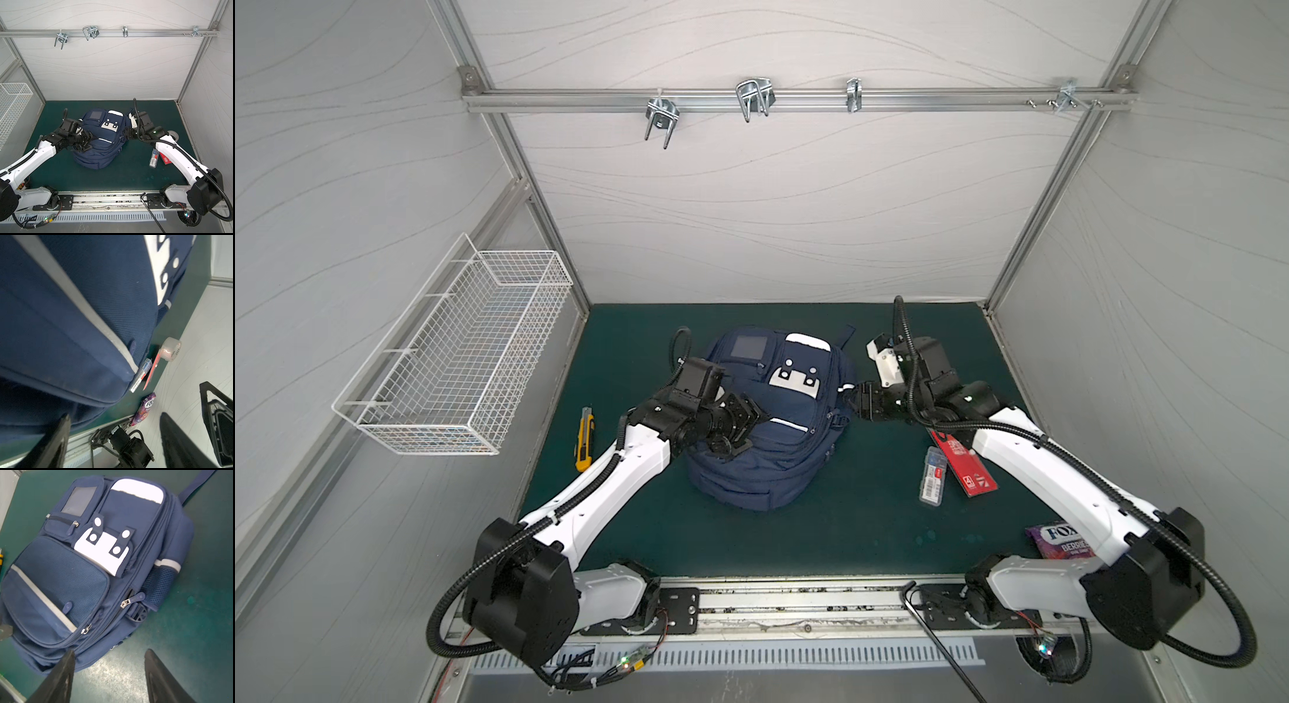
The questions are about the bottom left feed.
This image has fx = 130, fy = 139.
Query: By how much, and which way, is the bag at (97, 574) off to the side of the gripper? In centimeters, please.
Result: It comes to 1.5 centimeters left.
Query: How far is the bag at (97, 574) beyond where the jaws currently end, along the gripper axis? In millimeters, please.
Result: 144 millimeters from the fingertips.
